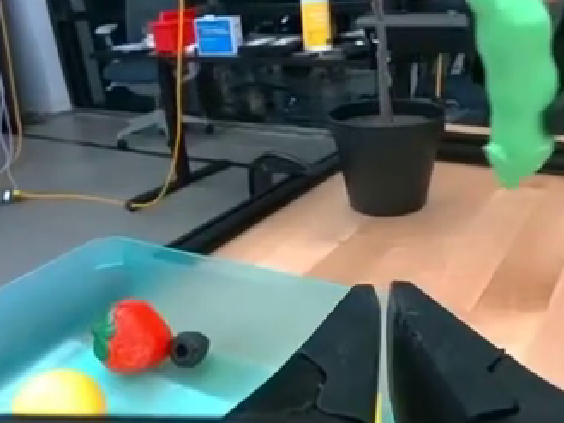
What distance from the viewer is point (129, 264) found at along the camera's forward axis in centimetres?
39.2

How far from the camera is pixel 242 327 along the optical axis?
0.353 m

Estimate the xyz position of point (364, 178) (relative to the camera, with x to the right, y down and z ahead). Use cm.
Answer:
(8.3, -3.2, 54.8)

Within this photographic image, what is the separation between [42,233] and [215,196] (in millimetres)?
879

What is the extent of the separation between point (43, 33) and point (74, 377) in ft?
16.778

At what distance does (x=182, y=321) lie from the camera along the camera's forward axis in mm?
379

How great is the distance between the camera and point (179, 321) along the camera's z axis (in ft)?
1.251

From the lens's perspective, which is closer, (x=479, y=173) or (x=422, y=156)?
(x=422, y=156)

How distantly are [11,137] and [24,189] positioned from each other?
1309 millimetres

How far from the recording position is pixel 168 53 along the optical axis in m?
2.583

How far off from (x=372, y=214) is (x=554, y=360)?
259 millimetres

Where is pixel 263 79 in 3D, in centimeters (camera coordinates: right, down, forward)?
(-12.3, -92.9, 394.6)

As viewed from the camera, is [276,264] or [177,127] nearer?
[276,264]

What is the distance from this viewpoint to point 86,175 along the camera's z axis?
143.47 inches

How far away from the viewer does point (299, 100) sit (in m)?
3.858

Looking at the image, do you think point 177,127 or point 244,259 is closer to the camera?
point 244,259

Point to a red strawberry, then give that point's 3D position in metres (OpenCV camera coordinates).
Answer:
[132, 336], at (-0.089, 0.075, 0.342)

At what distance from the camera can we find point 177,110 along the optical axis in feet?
9.124
